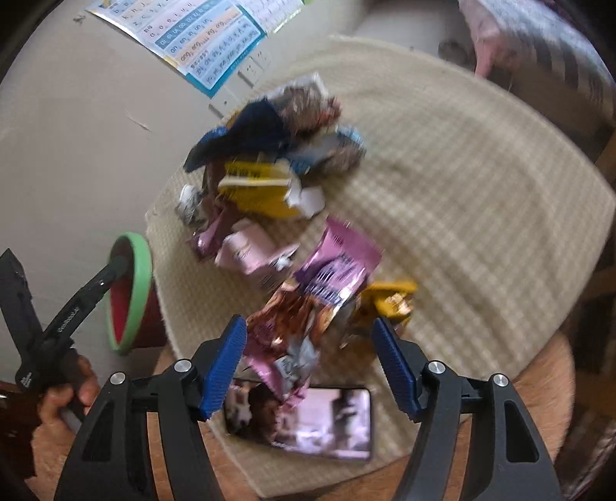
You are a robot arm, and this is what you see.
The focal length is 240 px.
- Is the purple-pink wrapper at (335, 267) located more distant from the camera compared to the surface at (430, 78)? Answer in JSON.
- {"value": false}
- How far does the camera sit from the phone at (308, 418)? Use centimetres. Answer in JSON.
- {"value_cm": 16.3}
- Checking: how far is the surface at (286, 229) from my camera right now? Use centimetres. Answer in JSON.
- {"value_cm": 23.7}
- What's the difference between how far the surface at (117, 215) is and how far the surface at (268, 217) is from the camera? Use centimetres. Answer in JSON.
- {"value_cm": 22.2}
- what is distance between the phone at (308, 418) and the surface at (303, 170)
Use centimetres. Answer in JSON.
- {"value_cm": 22.1}
